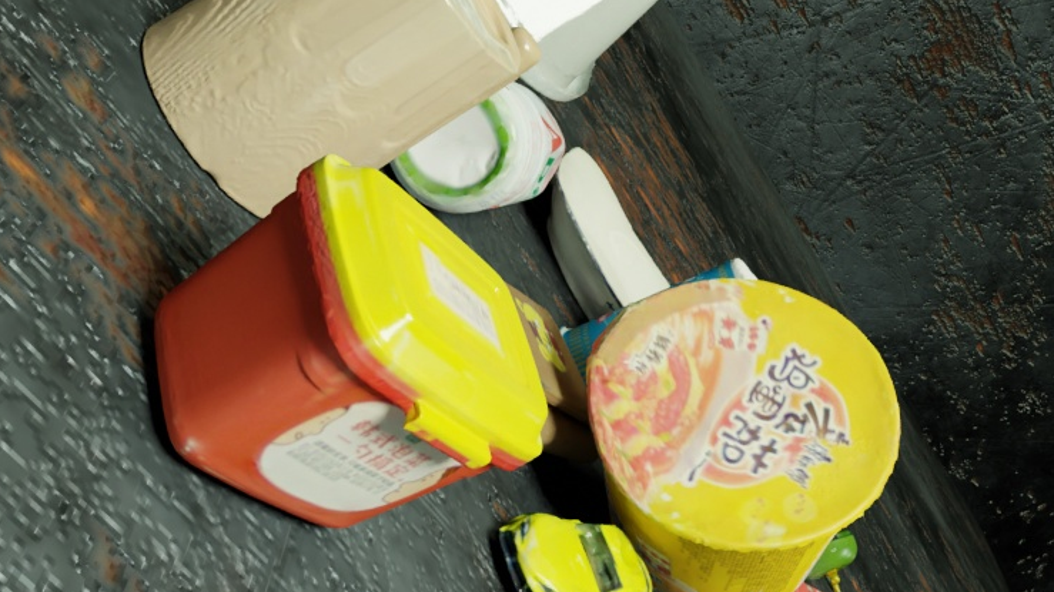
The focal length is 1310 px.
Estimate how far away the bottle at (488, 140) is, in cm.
69.2
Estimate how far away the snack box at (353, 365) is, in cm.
37.2
